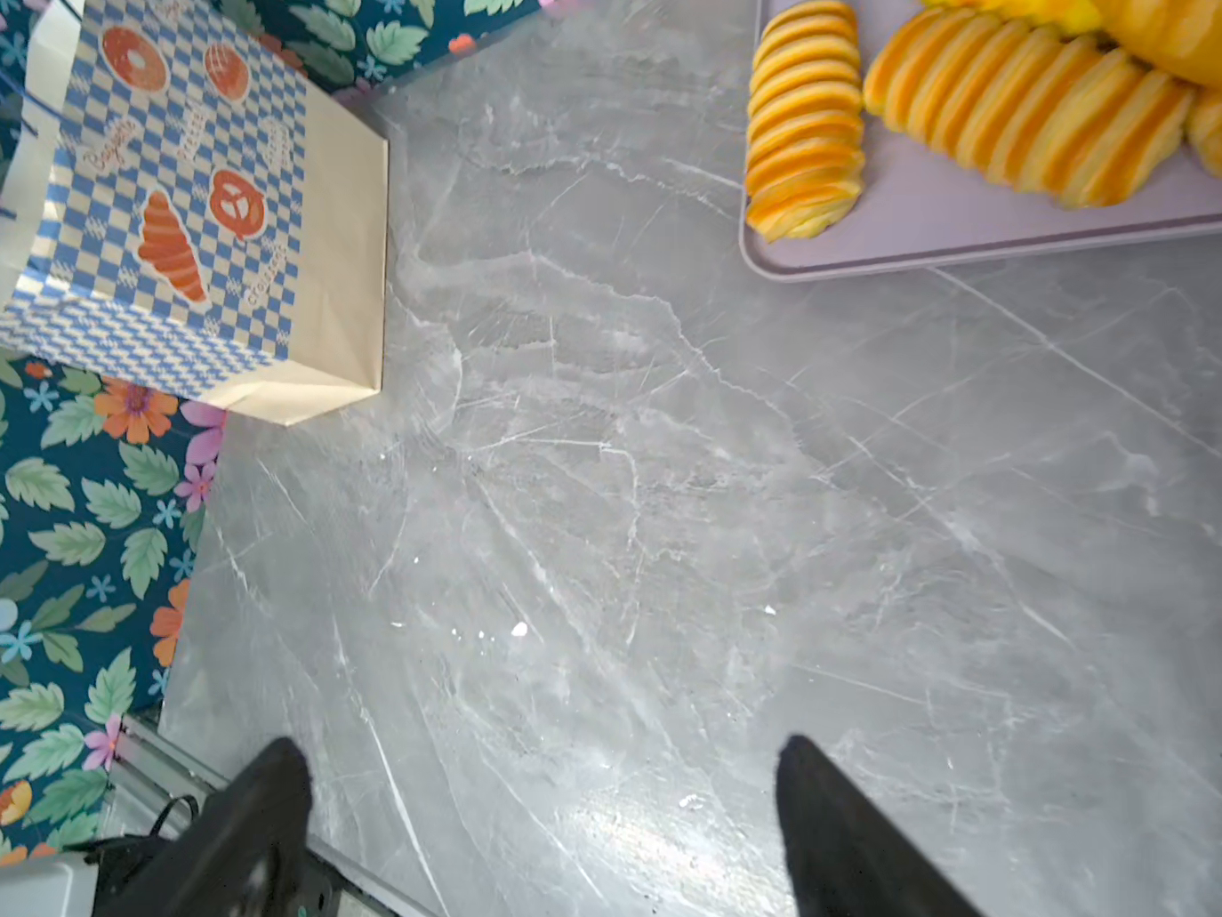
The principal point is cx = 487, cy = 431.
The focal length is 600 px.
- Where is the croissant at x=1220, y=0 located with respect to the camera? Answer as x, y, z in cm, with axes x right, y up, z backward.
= [27.4, 16.0, -23.8]
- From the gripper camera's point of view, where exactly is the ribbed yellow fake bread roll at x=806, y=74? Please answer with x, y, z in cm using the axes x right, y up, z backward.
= [16.2, 19.6, -35.8]
